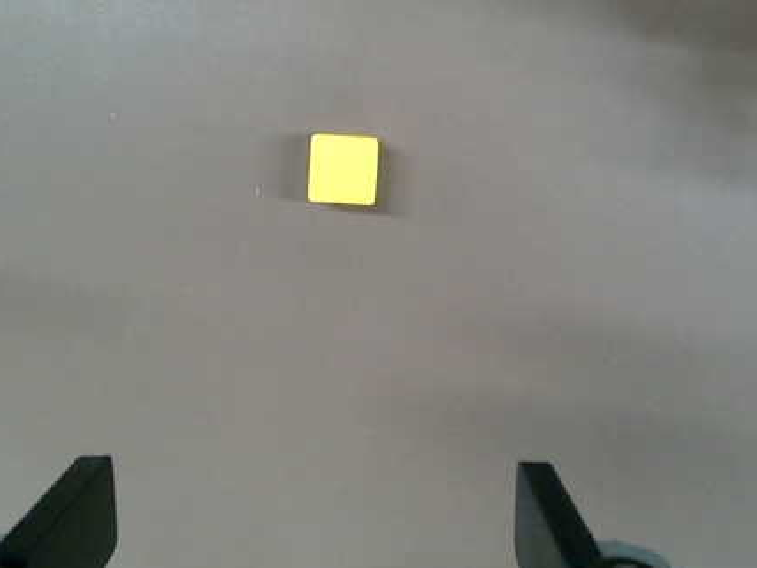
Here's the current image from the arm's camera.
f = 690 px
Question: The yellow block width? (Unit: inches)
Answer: 1.9 inches.

